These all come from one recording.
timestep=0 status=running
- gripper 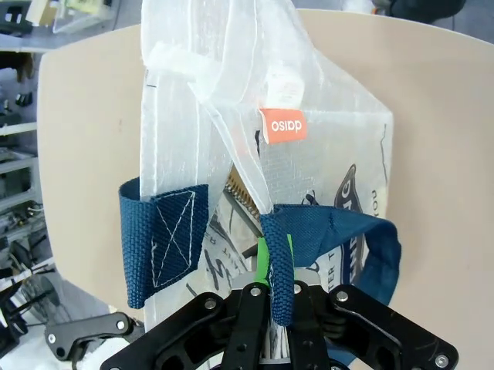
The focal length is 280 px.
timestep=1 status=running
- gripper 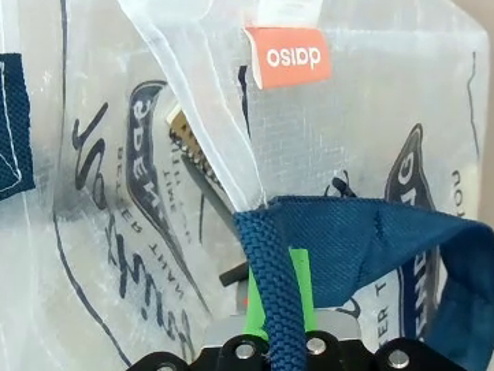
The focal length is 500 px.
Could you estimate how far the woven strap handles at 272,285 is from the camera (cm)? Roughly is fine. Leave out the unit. 11
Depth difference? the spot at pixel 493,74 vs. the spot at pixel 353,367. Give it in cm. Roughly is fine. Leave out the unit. 21
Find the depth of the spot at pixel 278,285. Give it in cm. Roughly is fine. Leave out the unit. 11
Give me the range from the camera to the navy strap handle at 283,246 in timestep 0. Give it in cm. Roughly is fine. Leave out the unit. 11
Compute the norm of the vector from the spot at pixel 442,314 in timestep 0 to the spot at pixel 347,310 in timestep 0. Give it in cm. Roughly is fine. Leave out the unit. 36
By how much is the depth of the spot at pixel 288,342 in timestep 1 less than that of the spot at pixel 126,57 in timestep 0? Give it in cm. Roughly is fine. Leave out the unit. 36
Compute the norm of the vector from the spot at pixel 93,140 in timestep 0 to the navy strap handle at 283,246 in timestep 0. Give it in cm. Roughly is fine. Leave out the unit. 56
